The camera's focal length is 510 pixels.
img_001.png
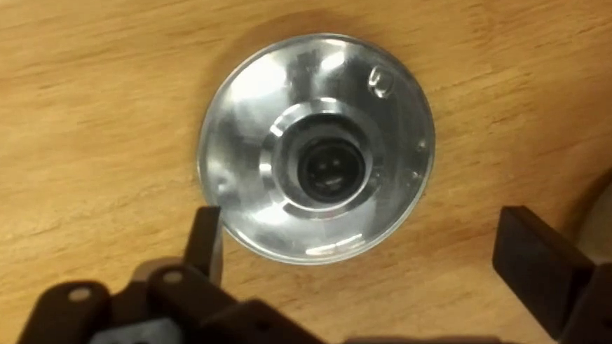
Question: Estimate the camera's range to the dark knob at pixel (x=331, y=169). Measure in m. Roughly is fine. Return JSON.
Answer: {"result_m": 0.19}

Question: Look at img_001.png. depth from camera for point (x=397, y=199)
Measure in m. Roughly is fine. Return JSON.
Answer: {"result_m": 0.21}

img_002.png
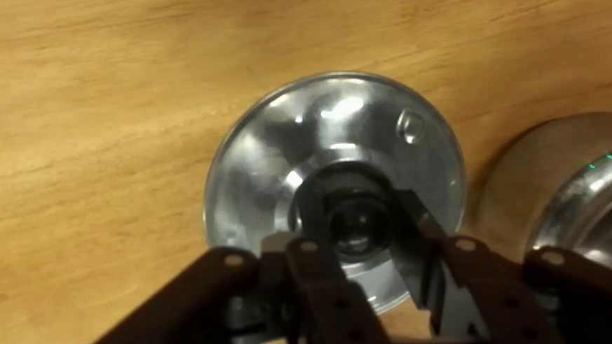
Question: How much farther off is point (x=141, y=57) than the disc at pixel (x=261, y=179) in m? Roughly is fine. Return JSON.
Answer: {"result_m": 0.06}

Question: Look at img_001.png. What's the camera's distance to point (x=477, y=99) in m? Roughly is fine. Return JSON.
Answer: {"result_m": 0.22}

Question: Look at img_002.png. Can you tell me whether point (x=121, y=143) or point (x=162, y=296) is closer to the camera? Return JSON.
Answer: {"result": "point (x=162, y=296)"}

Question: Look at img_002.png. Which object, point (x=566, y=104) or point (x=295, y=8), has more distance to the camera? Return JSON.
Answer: {"result": "point (x=566, y=104)"}

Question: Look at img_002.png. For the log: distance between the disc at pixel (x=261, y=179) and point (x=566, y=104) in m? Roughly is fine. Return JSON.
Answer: {"result_m": 0.20}

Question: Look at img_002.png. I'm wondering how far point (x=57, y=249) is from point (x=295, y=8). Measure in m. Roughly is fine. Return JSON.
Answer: {"result_m": 0.17}

